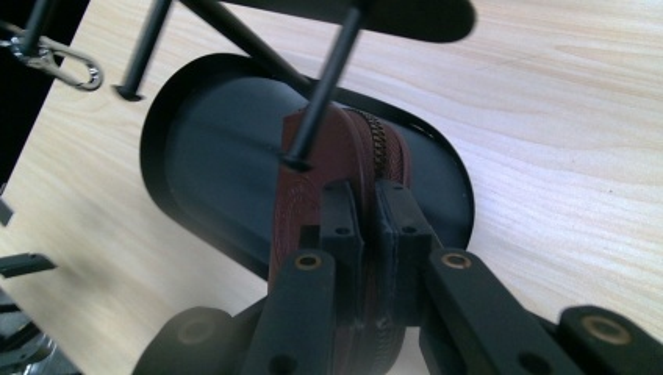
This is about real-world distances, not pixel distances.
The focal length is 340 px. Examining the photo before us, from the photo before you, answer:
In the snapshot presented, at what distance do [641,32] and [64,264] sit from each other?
1.774ft

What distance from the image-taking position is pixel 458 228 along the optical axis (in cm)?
23.3

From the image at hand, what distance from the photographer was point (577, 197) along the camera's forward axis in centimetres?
21.4

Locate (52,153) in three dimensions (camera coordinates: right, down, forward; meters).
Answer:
(-0.332, -0.040, 0.402)

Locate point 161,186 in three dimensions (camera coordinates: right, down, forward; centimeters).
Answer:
(-15.9, 0.0, 31.9)

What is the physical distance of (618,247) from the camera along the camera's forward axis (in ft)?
0.668

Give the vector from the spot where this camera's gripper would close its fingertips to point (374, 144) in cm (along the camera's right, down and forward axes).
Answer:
(0.7, -2.2, 0.9)

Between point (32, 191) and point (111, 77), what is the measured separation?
0.172 m

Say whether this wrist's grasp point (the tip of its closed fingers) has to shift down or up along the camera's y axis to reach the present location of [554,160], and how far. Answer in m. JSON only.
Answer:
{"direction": "up", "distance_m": 0.024}

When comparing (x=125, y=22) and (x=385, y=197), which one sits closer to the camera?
(x=385, y=197)

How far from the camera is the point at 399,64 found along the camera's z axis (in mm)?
267

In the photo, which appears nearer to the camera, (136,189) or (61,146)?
(136,189)

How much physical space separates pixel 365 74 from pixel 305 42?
0.066 m

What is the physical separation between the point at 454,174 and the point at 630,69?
125mm

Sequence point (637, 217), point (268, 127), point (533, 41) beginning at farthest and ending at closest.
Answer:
point (268, 127)
point (533, 41)
point (637, 217)

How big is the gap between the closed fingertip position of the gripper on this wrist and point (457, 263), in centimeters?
4.6

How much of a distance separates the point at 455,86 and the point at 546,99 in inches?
2.35

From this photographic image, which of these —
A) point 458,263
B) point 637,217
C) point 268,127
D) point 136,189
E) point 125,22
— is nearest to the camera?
point 458,263

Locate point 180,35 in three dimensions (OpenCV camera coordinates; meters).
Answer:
(-0.158, -0.160, 0.355)

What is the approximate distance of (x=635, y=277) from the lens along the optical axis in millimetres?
199

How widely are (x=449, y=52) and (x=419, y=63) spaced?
2.3 cm

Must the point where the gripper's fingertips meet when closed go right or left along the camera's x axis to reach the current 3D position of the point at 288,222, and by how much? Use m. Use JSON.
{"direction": "left", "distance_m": 0.026}

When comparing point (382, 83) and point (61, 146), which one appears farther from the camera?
point (61, 146)

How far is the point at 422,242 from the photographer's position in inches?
3.00

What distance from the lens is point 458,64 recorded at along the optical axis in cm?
25.1

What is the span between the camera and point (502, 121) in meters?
0.236

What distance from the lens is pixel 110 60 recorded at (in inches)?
15.34
